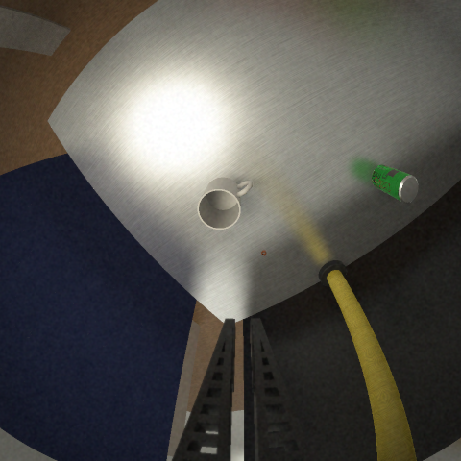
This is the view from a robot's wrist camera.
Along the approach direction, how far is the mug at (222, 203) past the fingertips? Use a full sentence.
To be level with the mug at (222, 203), the gripper must still advance 396 mm.

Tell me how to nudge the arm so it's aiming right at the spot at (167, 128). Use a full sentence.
To aim the arm at the spot at (167, 128), jog it 165 mm to the left and 121 mm up.

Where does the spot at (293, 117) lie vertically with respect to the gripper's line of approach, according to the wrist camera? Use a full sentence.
Relative to where the jaws point in the wrist view, the spot at (293, 117) is 143 mm up.

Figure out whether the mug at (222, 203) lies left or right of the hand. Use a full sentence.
The mug at (222, 203) lies to the gripper's left.

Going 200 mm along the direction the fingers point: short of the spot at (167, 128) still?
Yes.

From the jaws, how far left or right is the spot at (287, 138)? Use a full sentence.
In the left-right direction, the spot at (287, 138) is displaced from the claw by 103 mm to the right.

